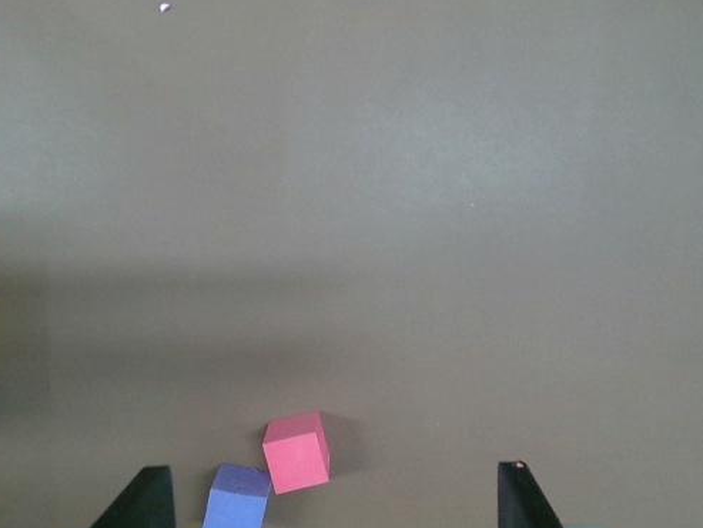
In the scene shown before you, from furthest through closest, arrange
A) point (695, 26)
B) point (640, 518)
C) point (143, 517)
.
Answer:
point (640, 518)
point (695, 26)
point (143, 517)

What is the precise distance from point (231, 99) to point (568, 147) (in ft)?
1.226

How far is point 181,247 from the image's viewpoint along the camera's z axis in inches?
24.63

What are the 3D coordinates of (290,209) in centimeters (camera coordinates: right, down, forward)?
(-6.7, -6.1, 61.8)

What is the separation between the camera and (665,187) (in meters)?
0.604

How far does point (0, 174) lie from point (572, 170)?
634 mm

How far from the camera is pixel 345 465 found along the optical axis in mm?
651

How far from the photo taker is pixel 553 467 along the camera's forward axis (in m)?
0.645

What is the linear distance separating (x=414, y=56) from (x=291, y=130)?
0.155 meters

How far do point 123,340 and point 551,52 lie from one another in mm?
576

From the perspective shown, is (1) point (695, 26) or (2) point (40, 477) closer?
(1) point (695, 26)

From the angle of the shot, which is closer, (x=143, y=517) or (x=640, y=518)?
(x=143, y=517)

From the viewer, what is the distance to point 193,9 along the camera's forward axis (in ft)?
1.959

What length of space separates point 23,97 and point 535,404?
0.669 meters

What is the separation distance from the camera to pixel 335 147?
609 mm

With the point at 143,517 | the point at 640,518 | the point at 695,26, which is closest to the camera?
the point at 143,517

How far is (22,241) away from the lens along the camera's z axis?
24.81 inches

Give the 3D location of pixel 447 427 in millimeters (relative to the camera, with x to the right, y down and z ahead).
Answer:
(113, 192, 642)

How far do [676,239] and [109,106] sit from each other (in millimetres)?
650

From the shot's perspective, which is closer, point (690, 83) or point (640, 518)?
point (690, 83)

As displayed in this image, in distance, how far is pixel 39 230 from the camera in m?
0.628

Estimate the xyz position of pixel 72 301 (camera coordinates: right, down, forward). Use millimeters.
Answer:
(-317, 43, 636)

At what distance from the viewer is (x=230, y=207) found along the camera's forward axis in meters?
0.619
